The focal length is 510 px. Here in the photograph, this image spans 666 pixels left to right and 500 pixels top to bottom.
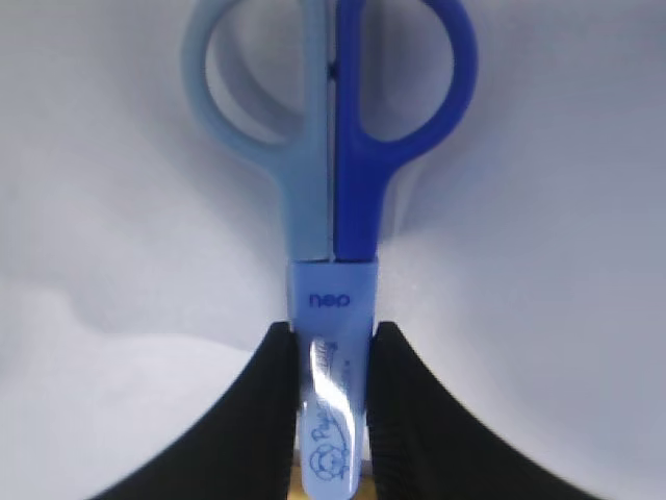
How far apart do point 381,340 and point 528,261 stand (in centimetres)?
4.4

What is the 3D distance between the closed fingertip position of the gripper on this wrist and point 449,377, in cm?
3.9

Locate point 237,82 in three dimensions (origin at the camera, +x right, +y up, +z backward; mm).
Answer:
(-19, 29, -101)

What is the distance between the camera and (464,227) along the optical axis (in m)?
0.118

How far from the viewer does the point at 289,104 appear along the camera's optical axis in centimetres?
10.4

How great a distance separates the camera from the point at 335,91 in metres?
0.095

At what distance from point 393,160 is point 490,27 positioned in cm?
3.2

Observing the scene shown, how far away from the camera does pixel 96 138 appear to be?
104 mm

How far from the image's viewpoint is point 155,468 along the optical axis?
66mm

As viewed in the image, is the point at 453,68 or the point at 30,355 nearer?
the point at 453,68

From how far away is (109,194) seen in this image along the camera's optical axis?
4.29 inches

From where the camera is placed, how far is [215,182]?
0.109 m

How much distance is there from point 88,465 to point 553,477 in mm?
129

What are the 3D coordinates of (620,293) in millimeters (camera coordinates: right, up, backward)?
(72, -16, -129)

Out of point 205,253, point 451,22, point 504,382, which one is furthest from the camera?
point 504,382

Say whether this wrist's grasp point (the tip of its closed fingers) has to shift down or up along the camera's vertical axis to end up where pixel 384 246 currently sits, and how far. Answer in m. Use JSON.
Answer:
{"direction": "up", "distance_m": 0.022}

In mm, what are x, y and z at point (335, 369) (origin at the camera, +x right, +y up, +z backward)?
(0, -30, -111)

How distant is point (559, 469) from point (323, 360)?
0.315ft

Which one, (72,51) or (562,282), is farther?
(562,282)

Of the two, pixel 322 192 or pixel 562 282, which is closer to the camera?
pixel 322 192

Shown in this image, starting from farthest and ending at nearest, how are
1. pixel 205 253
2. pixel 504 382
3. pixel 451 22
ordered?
pixel 504 382 > pixel 205 253 > pixel 451 22

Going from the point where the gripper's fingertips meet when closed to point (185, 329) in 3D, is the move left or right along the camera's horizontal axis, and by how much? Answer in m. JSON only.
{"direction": "left", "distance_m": 0.035}

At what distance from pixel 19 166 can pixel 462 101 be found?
90 millimetres

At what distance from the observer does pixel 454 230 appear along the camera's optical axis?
0.119m

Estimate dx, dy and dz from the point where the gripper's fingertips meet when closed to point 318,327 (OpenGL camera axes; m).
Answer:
(-0.002, 0.005, 0.015)

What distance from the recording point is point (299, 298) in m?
0.104

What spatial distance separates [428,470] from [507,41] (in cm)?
8.0
